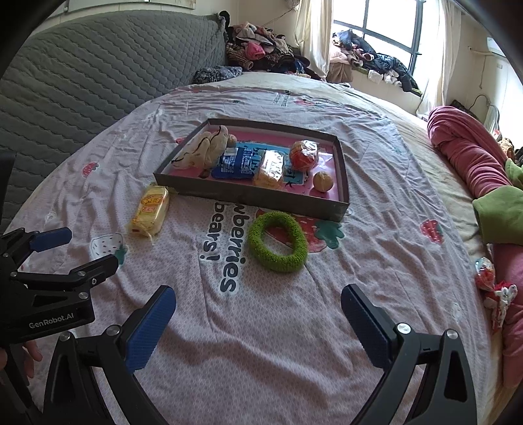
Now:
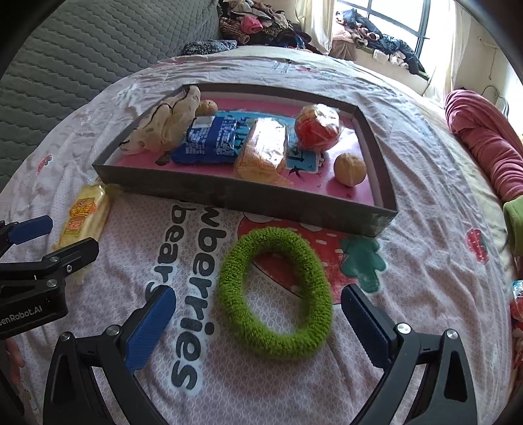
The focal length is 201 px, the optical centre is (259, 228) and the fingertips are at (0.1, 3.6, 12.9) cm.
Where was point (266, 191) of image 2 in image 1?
[272, 195]
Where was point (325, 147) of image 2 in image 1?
[308, 168]
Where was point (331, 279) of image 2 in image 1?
[308, 240]
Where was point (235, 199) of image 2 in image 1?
[253, 199]
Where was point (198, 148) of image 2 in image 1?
[229, 169]
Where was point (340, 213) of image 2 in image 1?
[316, 207]
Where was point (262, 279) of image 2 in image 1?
[270, 238]
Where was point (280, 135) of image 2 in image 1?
[280, 162]
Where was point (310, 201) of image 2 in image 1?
[298, 201]
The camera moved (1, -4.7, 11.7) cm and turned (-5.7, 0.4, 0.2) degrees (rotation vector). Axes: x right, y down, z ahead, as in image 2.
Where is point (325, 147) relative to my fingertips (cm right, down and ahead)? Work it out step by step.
Same point in image 1: (308, 168)
Lens distortion: too large to triangulate
Estimated depth: about 18.8 cm
Right of the camera: about 6.8 cm
Down from the camera: about -8.4 cm
From the fingertips = (right, down, depth) - fingertips = (6.8, -8.4, 18.8) - (0.1, 3.6, 12.9) = (6.7, -12.0, 5.9) cm
Between the fingers? no
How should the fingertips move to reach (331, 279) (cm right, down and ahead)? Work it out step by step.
Same point in image 1: (308, 240)
Lens distortion: too large to triangulate
Estimated depth: about 13.2 cm
Right of the camera: about 5.0 cm
Down from the camera: about 3.6 cm
From the fingertips = (right, down, depth) - fingertips = (5.0, 3.6, 13.2) - (0.1, 3.6, 12.9) = (4.9, 0.0, 0.3) cm
Between the fingers? maybe
